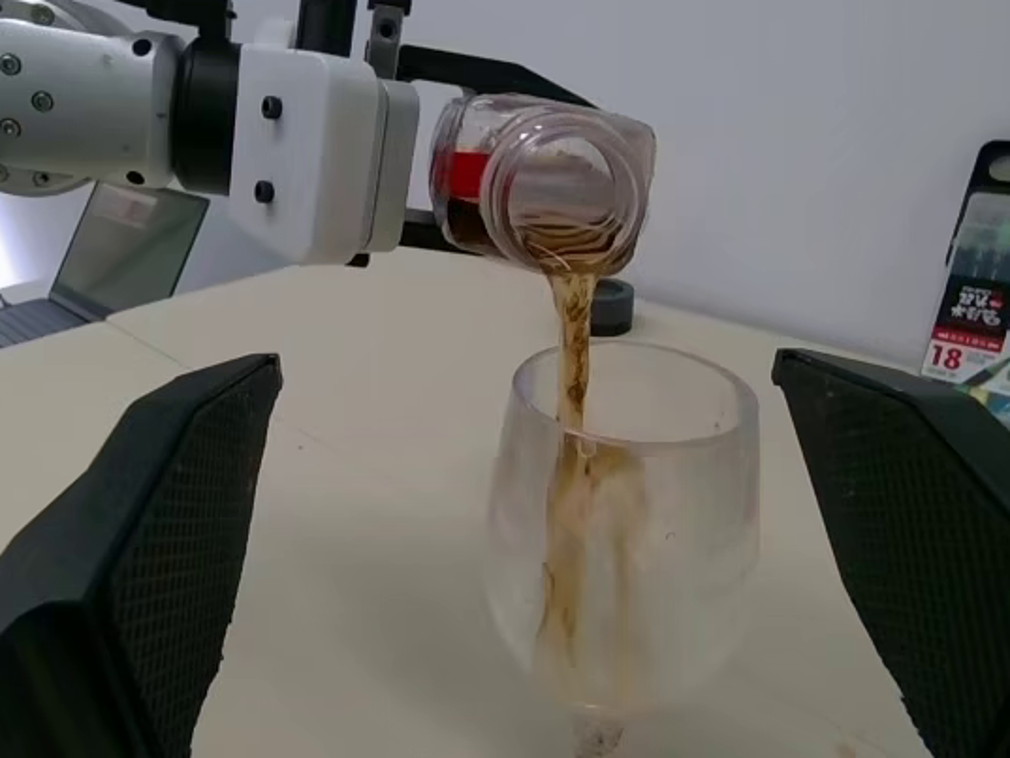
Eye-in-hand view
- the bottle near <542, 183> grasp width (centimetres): 5.1
